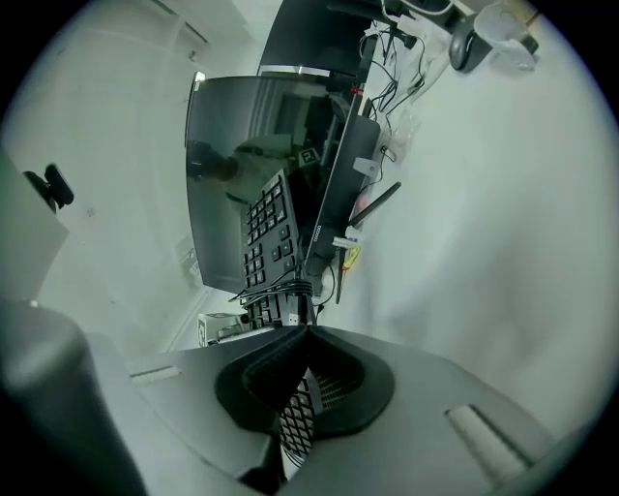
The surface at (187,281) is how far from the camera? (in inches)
116.3

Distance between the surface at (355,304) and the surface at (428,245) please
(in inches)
8.0

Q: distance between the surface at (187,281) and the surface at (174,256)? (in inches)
30.6

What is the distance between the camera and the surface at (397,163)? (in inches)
9.2

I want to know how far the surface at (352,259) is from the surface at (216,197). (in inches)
14.5

